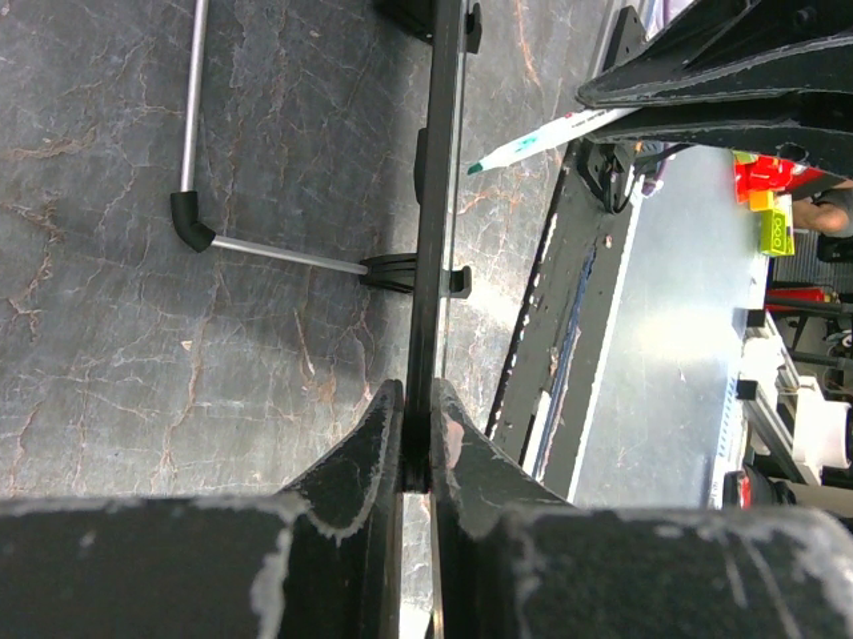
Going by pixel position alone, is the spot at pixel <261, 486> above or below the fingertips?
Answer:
Below.
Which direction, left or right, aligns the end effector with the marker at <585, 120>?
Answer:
Right.
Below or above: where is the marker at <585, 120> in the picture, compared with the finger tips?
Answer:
Above.
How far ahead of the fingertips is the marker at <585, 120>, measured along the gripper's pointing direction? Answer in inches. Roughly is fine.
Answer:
5 inches.
